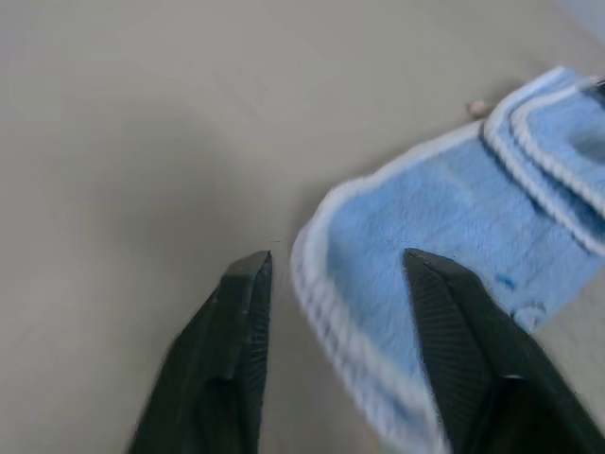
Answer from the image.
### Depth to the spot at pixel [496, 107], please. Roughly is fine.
around 0.21m

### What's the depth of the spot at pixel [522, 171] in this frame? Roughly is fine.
around 0.18m

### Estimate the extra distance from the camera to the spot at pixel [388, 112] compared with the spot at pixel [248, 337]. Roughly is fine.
around 0.14m

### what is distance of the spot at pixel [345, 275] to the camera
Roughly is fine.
around 0.13m

